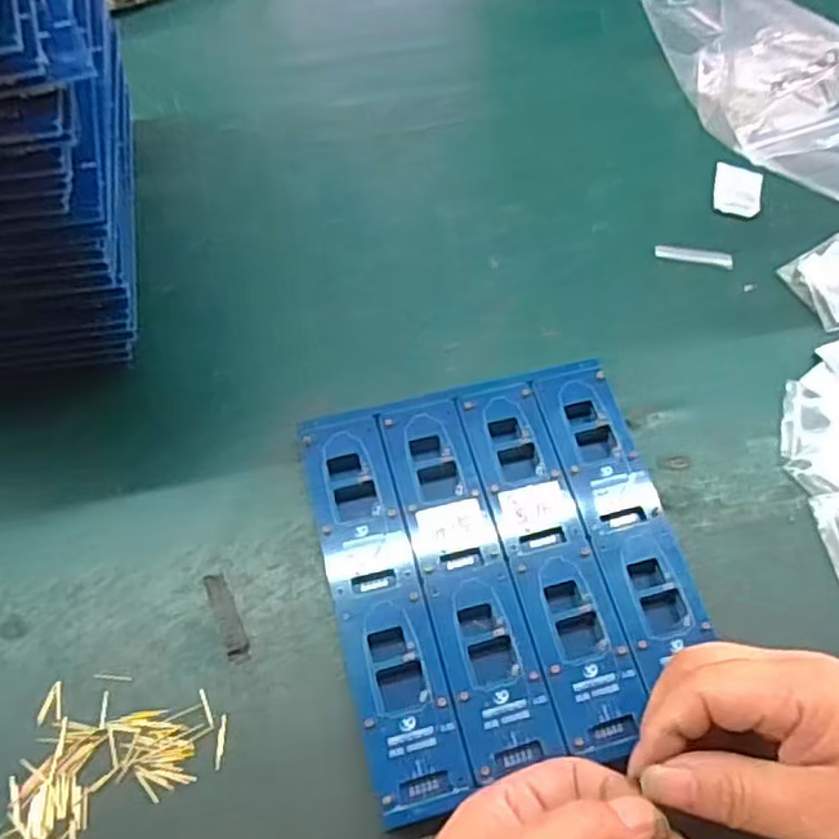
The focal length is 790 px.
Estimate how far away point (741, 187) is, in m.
0.509
